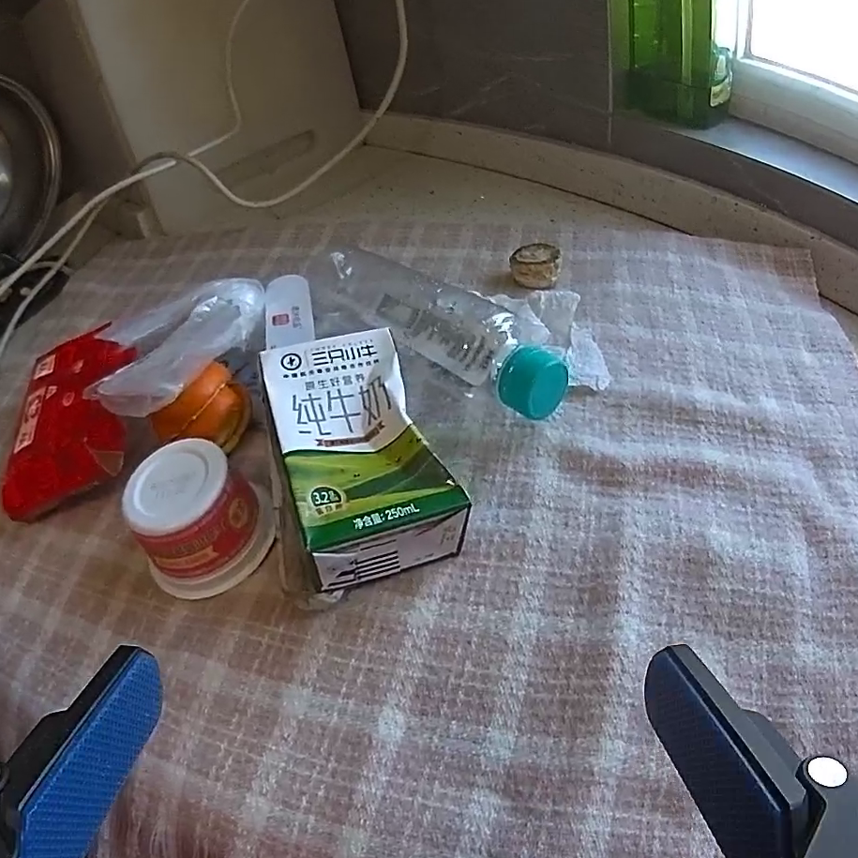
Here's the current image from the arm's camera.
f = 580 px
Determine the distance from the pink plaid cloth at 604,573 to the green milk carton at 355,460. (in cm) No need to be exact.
approximately 11 centimeters
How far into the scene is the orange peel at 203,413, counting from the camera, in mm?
approximately 289 millimeters
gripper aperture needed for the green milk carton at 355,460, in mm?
approximately 60 millimeters
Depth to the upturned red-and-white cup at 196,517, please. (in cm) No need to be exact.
approximately 23 centimeters
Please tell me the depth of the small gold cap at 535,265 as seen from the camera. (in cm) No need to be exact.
approximately 36 centimeters
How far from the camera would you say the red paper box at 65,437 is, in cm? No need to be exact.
approximately 29 centimeters
